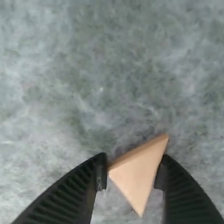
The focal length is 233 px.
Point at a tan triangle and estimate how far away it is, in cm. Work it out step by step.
Position in the image: (137, 176)
Opposite edges: (112, 162), (155, 176)
Apparent size = sqrt((155 - 112)^2 + (176 - 162)^2) = 45 px
Real size: about 2.2 cm
Depth = focal length * real size / apparent size = 233 * 2.2 / 45 = 11.4 cm
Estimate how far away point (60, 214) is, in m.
0.09
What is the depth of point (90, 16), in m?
0.09
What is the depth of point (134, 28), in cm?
9.4
